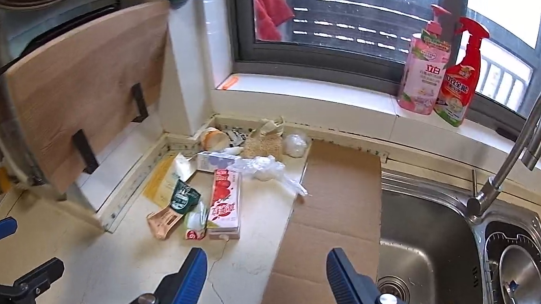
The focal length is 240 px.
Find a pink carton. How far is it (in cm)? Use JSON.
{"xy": [224, 204], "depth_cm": 39.0}
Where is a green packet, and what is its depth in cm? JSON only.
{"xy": [183, 199], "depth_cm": 40.6}
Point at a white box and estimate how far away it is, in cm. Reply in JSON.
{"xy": [214, 159], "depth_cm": 46.2}
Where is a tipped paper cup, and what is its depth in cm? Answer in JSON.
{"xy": [214, 139], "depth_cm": 50.0}
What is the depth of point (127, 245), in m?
0.378
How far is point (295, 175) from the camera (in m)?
0.482
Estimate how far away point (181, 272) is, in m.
0.092
